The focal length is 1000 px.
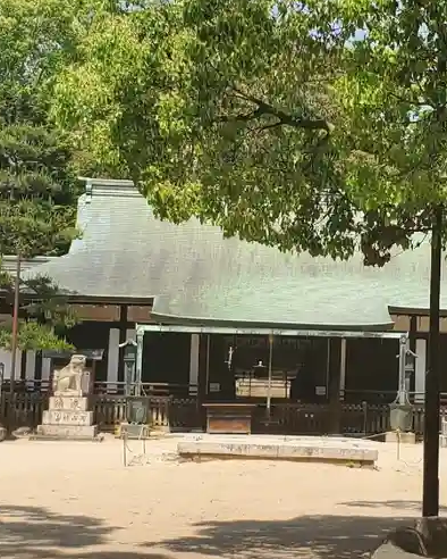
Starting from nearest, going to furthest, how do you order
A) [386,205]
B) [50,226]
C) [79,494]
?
[386,205] < [79,494] < [50,226]

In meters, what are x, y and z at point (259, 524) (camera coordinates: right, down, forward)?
(0.41, 2.81, 11.38)

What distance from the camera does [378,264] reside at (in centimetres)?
1033

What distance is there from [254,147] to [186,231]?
22.7 meters

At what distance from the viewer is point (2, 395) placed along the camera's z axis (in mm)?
25457

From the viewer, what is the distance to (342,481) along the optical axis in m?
16.2

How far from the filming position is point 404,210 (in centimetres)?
830

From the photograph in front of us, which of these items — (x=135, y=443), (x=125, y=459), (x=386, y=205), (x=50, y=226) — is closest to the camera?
(x=386, y=205)

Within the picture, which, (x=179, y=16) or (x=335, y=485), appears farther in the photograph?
(x=335, y=485)

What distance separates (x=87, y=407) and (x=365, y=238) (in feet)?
53.1

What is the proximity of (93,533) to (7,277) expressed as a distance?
1586 cm

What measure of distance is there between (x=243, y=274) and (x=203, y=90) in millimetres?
21751

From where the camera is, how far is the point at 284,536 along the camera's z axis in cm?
1042

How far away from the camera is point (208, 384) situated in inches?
1081

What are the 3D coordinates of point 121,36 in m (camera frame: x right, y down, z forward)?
(-0.78, -1.86, 7.73)

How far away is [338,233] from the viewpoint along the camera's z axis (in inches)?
368

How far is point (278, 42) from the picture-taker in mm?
7687

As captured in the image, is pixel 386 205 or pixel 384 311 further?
pixel 384 311

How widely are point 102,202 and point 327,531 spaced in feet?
75.6

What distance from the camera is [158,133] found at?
319 inches

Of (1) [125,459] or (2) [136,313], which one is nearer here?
(1) [125,459]

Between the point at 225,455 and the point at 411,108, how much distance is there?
43.0ft

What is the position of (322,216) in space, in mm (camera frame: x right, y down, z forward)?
(942, -598, 9439)
